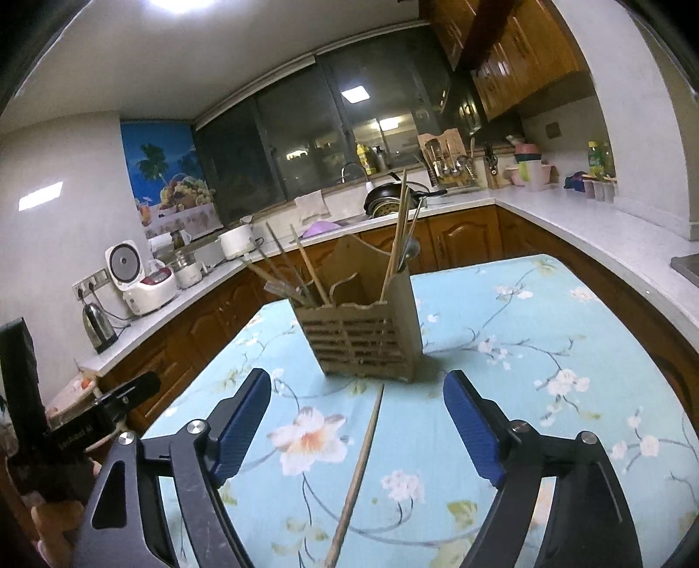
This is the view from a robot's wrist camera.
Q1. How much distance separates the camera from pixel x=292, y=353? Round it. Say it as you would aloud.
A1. forty-eight centimetres

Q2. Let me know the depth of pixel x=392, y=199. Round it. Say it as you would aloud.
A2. one hundred thirty-two centimetres

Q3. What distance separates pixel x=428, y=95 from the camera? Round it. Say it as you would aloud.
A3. one hundred forty-seven centimetres

